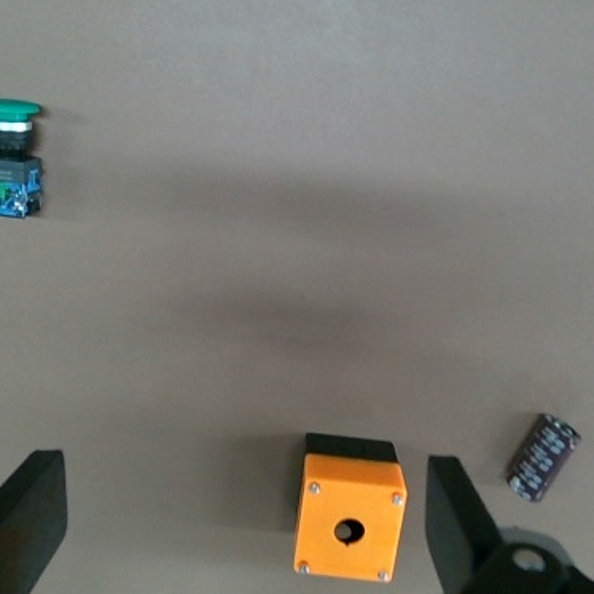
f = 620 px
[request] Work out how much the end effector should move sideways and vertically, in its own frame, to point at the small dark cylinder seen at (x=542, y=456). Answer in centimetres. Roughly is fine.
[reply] It's 20 cm to the right and 13 cm down in the gripper's frame.
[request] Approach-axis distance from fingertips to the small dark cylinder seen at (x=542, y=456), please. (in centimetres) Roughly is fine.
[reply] About 28 cm.
